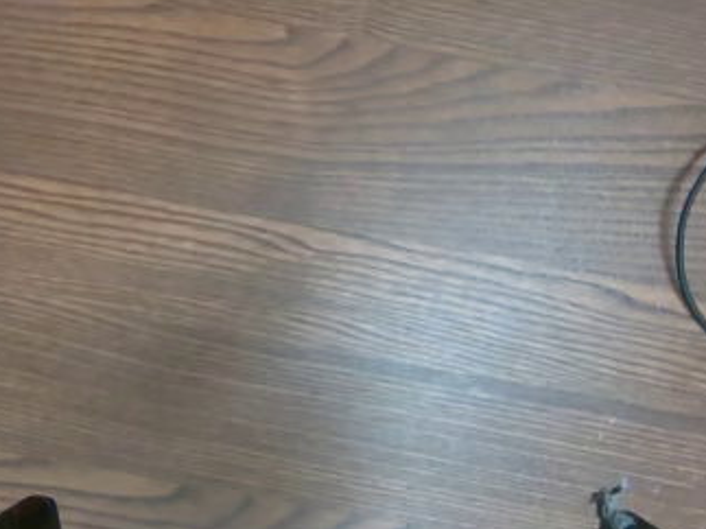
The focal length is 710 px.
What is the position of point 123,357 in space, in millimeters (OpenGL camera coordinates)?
(-136, -55, -416)

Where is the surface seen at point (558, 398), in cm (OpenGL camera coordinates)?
(12.3, -8.1, -42.4)

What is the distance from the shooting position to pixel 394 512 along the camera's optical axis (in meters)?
0.411

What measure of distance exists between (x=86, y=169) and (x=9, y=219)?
0.055 m

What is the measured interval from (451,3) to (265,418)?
28.3 centimetres

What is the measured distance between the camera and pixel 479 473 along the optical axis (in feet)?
1.366

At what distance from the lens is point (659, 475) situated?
0.421m

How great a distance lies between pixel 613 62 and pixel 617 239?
0.114 meters

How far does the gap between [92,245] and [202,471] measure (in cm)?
14.9

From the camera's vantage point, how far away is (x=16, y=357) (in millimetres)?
413

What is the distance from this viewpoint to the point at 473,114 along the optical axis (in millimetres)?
447

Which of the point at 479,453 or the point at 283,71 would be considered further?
the point at 283,71

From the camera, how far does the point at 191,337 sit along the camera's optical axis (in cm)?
41.9

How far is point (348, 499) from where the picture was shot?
0.411 meters

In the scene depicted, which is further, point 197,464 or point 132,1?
point 132,1

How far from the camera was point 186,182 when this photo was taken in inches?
17.02

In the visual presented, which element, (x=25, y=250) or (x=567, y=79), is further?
(x=567, y=79)

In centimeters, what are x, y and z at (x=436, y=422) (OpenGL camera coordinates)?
(4.9, -9.4, -41.9)

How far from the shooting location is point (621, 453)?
422 millimetres

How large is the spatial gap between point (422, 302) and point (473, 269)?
3.7cm

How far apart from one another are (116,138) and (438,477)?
28.1cm
